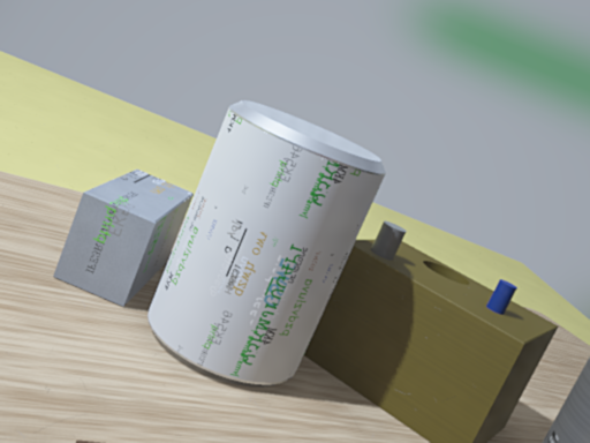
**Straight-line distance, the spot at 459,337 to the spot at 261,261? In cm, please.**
10.2 cm

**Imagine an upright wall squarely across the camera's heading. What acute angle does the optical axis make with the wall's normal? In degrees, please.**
12°

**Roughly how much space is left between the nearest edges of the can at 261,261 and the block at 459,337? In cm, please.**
1.2 cm

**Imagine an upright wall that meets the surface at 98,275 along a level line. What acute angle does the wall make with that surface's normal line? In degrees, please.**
90°

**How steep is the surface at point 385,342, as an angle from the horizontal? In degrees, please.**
90°

